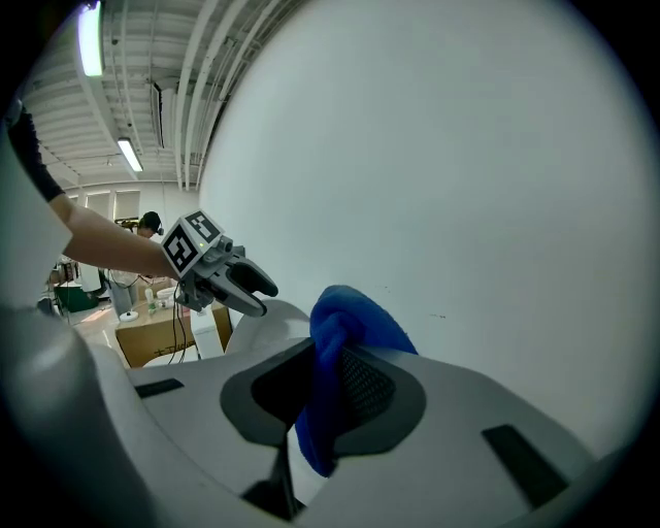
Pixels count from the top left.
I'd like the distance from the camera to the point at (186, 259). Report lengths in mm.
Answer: About 176 mm
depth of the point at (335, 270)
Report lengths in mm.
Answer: About 257 mm
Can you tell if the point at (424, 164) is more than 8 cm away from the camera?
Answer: Yes
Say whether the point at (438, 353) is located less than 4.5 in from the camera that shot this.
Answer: No
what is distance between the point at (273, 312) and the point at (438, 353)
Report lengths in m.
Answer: About 0.276 m
